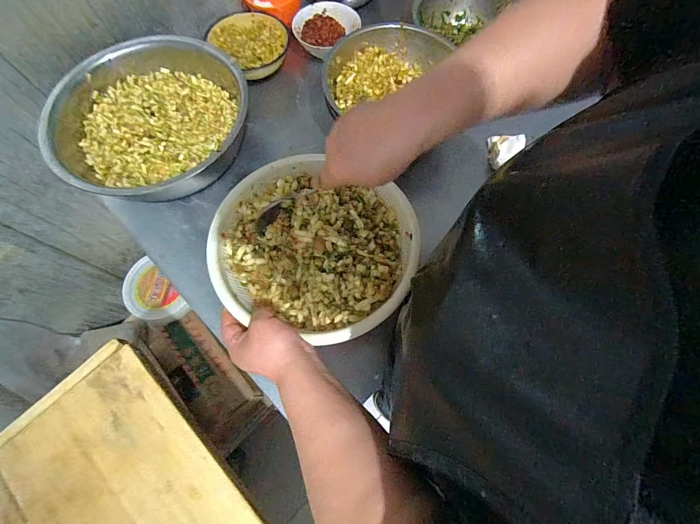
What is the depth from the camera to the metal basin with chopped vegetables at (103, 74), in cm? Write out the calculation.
Opposite edges: (39, 117), (246, 117)
Real span across the line of sight ~ 38.1 cm
Apparent span = 246 - 39 = 207 px
Focal length ~ 320 px
Distance = focal length * real span / apparent span = 320 * 38.1 / 207 = 58.9 cm
